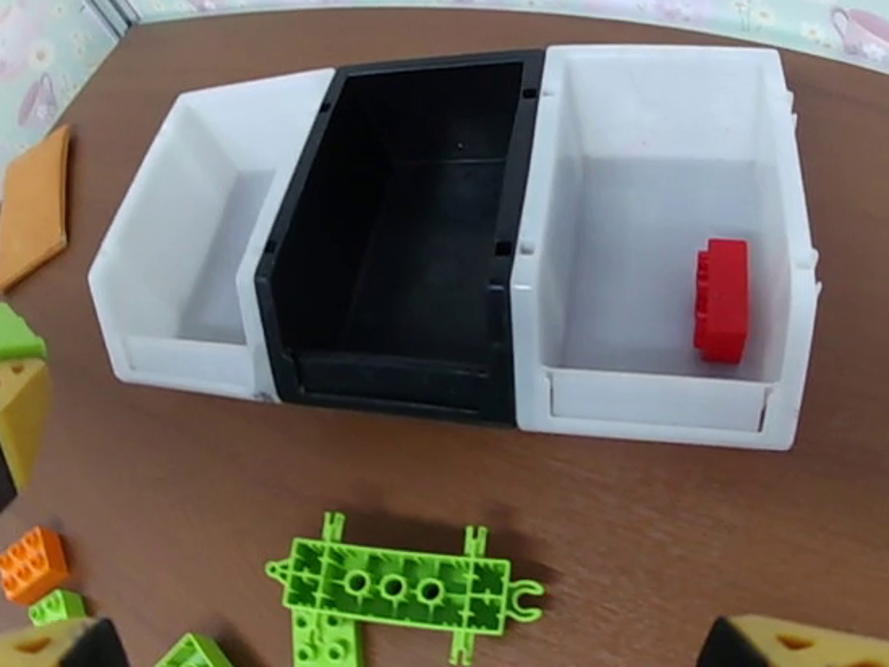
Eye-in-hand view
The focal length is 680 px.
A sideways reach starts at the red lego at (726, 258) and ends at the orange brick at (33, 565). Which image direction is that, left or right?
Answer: Left.
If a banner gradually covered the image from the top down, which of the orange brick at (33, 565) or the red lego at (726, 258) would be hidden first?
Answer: The red lego.
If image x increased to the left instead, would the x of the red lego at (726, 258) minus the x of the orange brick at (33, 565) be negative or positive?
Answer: Negative.
